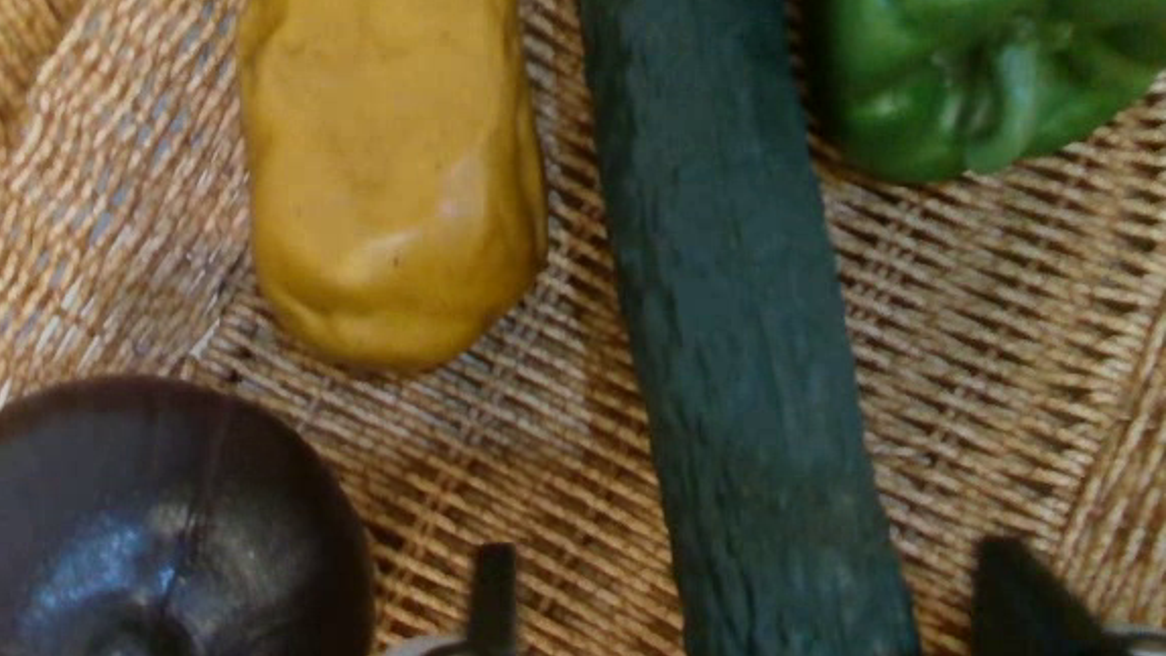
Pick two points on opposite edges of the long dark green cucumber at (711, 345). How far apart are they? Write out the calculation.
True size ≈ 3.5 cm
Edges: (637, 362), (843, 317)
Size in the image = √((843 - 637)² + (362 - 317)²) = 211 px
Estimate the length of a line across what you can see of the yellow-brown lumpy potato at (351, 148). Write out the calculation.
True size ≈ 5.4 cm
Edges: (246, 156), (536, 134)
Size in the image = √((536 - 246)² + (156 - 134)²) = 291 px
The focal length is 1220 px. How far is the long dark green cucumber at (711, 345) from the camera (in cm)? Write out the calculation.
Distance = focal length · true size / size in the image = 1220 · 3.5 / 211 = 20.2 cm
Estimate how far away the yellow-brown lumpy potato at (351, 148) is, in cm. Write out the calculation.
Distance = focal length · true size / size in the image = 1220 · 5.4 / 291 = 22.6 cm
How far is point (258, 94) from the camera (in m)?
0.226
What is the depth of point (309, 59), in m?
0.225
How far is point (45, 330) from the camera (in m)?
0.250
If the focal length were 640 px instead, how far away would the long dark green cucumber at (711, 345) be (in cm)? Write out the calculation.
Distance = focal length · true size / size in the image = 640 · 3.5 / 211 = 10.6 cm
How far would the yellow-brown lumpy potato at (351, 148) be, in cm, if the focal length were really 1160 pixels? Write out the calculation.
Distance = focal length · true size / size in the image = 1160 · 5.4 / 291 = 21.5 cm
